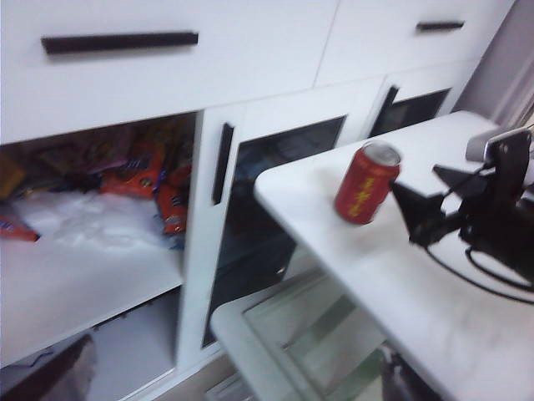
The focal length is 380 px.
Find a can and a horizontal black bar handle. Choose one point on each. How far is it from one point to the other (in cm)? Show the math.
Can: at (375, 166), depth ≈ 48.5 cm
Horizontal black bar handle: at (56, 45), depth ≈ 32.9 cm
Offset across the image ≈ 33.1 cm
Depth offset = 48.5 − 32.9 = 15.6 cm
Total distance = √(offset across the image² + depth offset²) = √(33.1² + 15.6²) = 36.6 cm
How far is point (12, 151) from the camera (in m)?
0.838
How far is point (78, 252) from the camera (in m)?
0.761
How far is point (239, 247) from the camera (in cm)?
86.9
